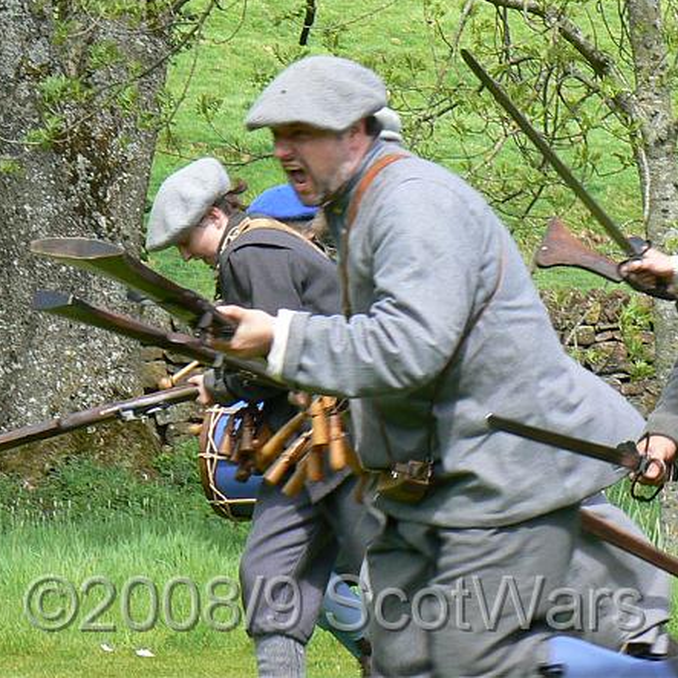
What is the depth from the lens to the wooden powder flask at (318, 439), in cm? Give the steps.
Opposite edges: (318, 396), (317, 481)
Actual size across the line of sight: about 22.5 cm
Size in the image = sqrt((318 - 317)^2 + (481 - 396)^2) = 85 px
Focal length: about 3890 px
Distance = focal length * actual size / size in the image = 3890 * 22.5 / 85 = 1029.7 cm
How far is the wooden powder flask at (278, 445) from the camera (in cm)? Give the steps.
Opposite edges: (305, 414), (256, 466)
Actual size across the line of sight: about 21.3 cm
Size in the image = sqrt((305 - 256)^2 + (466 - 414)^2) = 71 px
Distance = focal length * actual size / size in the image = 3890 * 21.3 / 71 = 1167.0 cm
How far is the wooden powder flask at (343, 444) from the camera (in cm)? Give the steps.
Opposite edges: (339, 412), (357, 475)
Actual size across the line of sight: about 17.0 cm
Size in the image = sqrt((357 - 339)^2 + (475 - 412)^2) = 66 px
Distance = focal length * actual size / size in the image = 3890 * 17.0 / 66 = 1002.0 cm
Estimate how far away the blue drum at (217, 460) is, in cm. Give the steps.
Opposite edges: (216, 406), (239, 520)
Actual size across the line of sight: about 37.7 cm
Size in the image = sqrt((239 - 216)^2 + (520 - 406)^2) = 116 px
Distance = focal length * actual size / size in the image = 3890 * 37.7 / 116 = 1264.2 cm
